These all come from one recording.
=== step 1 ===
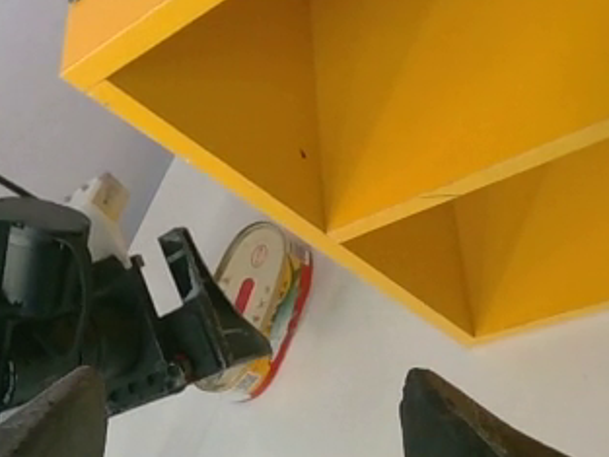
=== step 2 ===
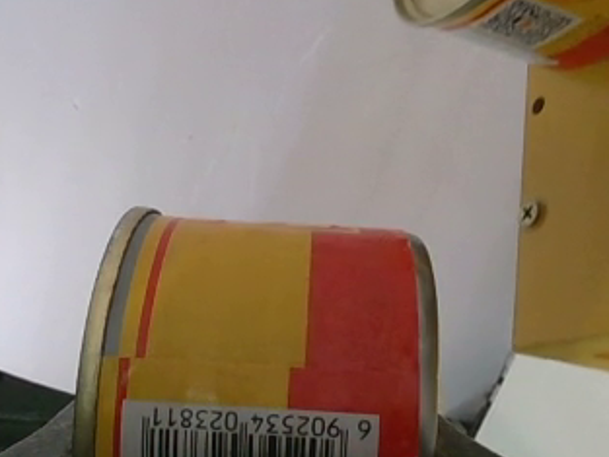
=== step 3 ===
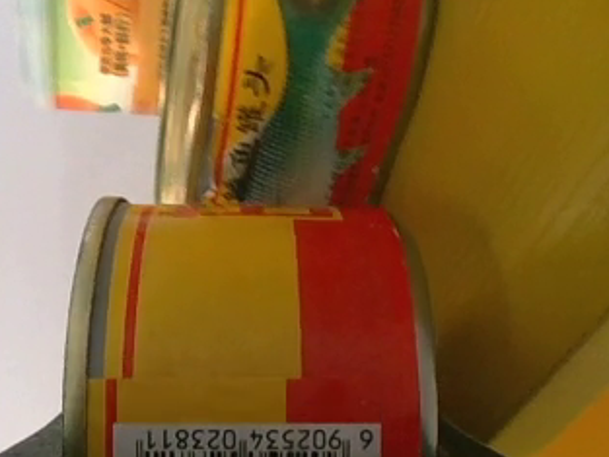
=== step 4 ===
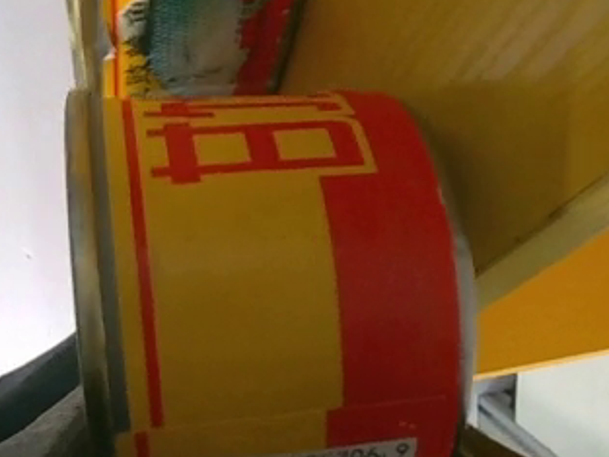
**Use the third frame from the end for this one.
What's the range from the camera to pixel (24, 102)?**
60.1cm

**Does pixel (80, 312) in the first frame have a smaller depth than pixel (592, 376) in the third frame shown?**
no

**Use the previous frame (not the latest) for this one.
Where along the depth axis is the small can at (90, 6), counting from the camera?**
21.7cm

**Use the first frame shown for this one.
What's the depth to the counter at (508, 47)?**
37.0cm

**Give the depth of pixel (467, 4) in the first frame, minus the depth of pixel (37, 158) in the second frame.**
-22.2cm

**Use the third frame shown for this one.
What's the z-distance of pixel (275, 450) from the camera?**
9.2cm

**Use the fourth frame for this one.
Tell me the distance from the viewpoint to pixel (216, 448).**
8.9cm

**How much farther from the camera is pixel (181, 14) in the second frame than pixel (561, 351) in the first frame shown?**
12.4cm

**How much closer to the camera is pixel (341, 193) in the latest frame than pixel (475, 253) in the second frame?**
66.8cm

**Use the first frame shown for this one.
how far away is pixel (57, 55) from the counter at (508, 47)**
54.9cm

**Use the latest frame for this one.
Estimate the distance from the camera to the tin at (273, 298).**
9.0cm

